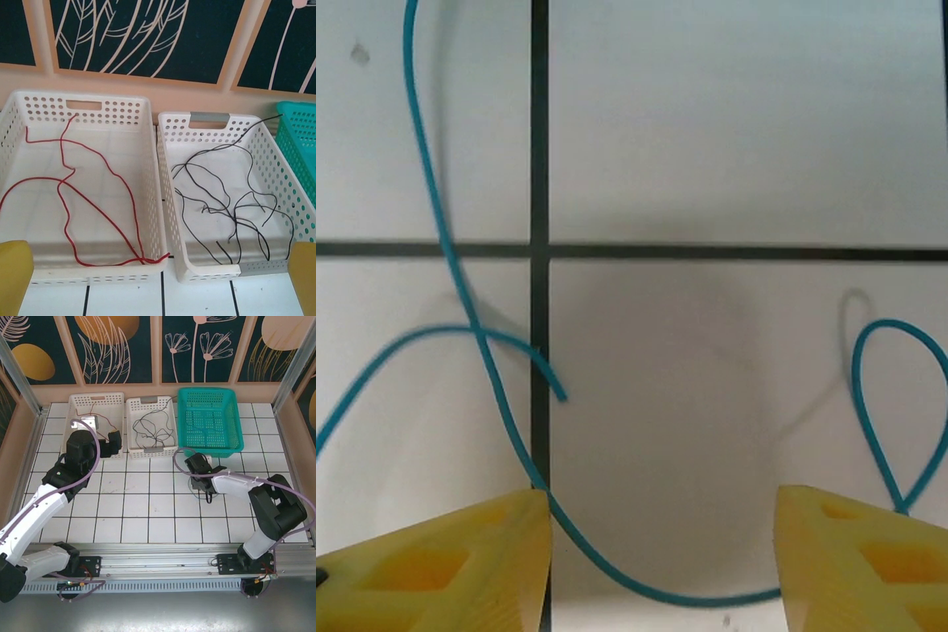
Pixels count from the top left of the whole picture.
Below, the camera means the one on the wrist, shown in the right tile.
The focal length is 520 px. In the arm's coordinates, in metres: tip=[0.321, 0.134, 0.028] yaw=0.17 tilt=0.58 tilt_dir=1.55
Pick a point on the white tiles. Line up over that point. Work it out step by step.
White tiles: pixel (758, 132)
Going straight down, the gripper lands at: (651, 492)
Gap right in the image ≈ 0.026 m
Gap up in the image ≈ 0.080 m
Image right, in the arm's axes = (cos(yaw), sin(yaw)) = (cos(0.17), sin(0.17)) = (0.986, 0.169)
Image up, in the arm's axes = (-sin(yaw), cos(yaw)) = (-0.169, 0.986)
Move = gap right × image right + gap up × image up = 0.026 × (0.986, 0.169) + 0.080 × (-0.169, 0.986) = (0.012, 0.083) m
Goal = tip + move = (0.321, 0.134) + (0.012, 0.083) = (0.333, 0.217) m
Distance to move = √(0.012² + 0.083²) = 0.084 m
Lined up before moving (within 0.02 m)? 0.084 ≥ 0.02, so no
